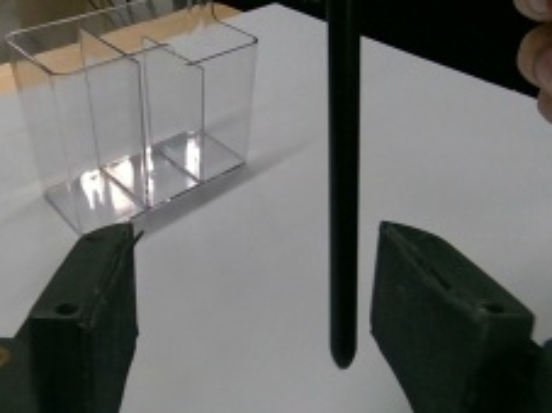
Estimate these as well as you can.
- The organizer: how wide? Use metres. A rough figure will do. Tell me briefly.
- Best guess: 0.13 m.
